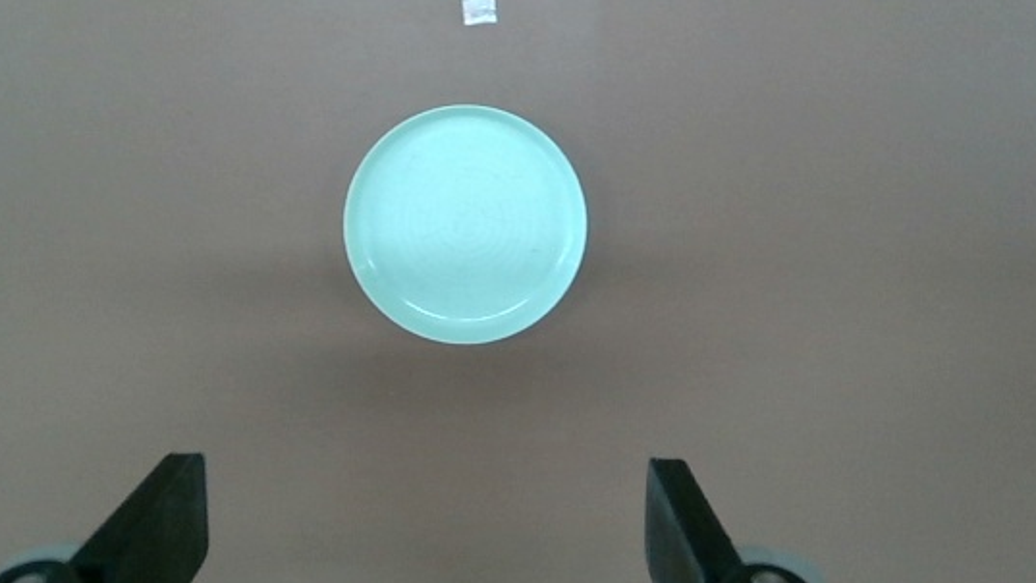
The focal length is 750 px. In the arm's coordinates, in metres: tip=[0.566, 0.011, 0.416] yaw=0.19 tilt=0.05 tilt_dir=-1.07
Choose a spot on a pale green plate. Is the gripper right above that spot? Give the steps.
Pale green plate: at (463, 222)
Going straight down, the gripper lands at: (454, 195)
Error right in the picture ≈ 0.006 m
Error up in the picture ≈ -0.022 m
Picture right, in the arm's axes = (cos(yaw), sin(yaw)) = (cos(0.19), sin(0.19)) = (0.982, 0.189)
Picture up, in the arm's axes = (-sin(yaw), cos(yaw)) = (-0.189, 0.982)
Move = error right × picture right + error up × picture up = 0.006 × (0.982, 0.189) + (-0.022) × (-0.189, 0.982) = (0.010, -0.020) m
Target = tip + move = (0.566, 0.011) + (0.010, -0.020) = (0.576, -0.009) m
Length of the move = √(0.010² + (-0.020)²) = 0.022 m
Lined up (within 0.02 m)? 0.022 ≥ 0.02, so no
